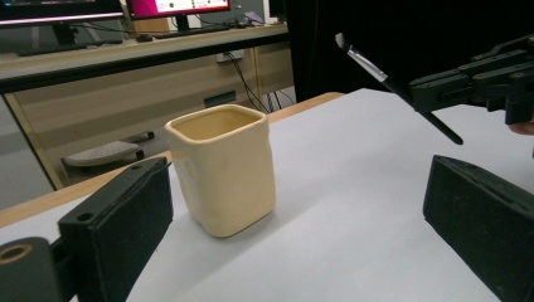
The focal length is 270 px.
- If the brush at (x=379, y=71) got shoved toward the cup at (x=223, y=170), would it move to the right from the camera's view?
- no
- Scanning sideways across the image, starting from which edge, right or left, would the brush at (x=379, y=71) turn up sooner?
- right
